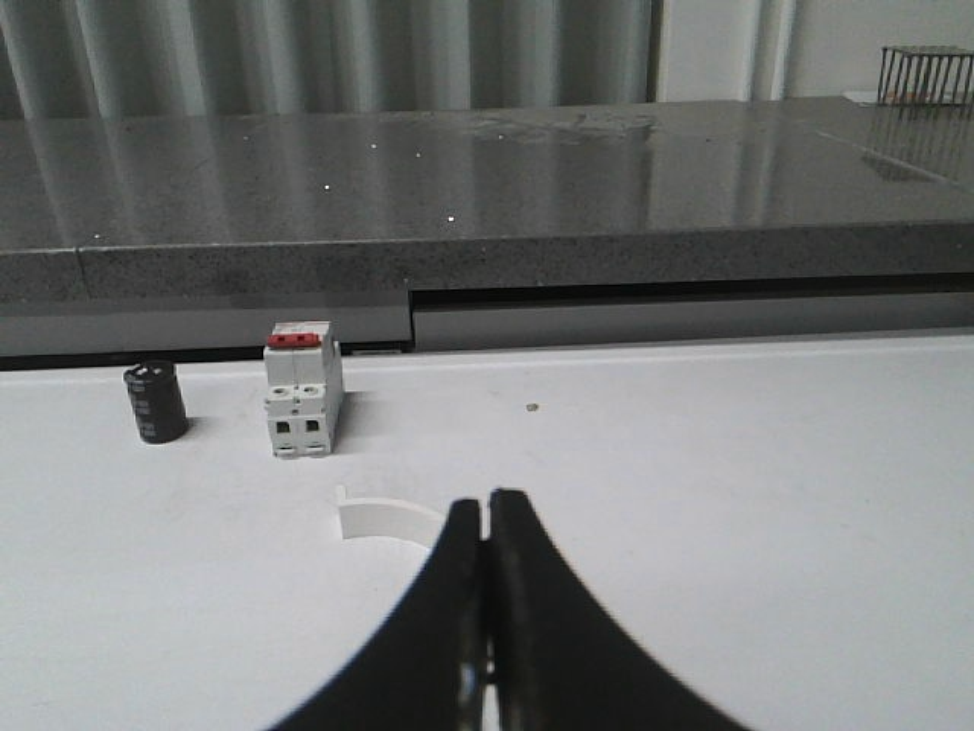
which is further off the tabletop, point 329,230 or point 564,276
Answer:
point 329,230
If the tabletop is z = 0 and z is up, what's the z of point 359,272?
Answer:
about 0.073 meters
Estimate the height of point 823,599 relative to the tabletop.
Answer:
about 0.000 meters
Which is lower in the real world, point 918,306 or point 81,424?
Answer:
point 81,424
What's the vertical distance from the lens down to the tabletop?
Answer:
about 0.266 meters
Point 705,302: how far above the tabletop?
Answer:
about 0.030 meters
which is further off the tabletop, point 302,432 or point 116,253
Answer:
point 116,253
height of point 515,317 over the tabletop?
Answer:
about 0.023 meters
